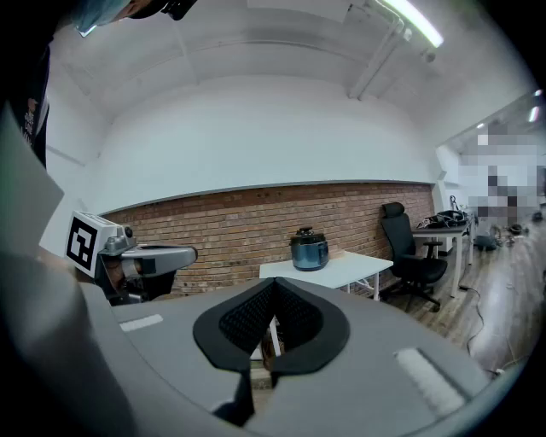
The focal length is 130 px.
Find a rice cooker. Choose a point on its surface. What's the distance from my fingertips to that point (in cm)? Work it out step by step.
Where the fingertips would meet: pixel (267, 276), depth ≈ 10.7 cm
Rice cooker: pixel (308, 249), depth ≈ 77.6 cm
Ahead = object depth - fingertip depth = 77.6 - 10.7 = 66.9 cm
Right of the fingertips ≈ 21.5 cm
Down from the fingertips ≈ 15.7 cm
Straight-line distance = sqrt(ahead^2 + right^2 + down^2) = sqrt(66.9^2 + 21.5^2 + 15.7^2) = 72.0 cm
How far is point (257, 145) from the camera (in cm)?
107.9
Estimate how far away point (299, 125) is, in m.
1.152
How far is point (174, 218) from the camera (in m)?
1.077
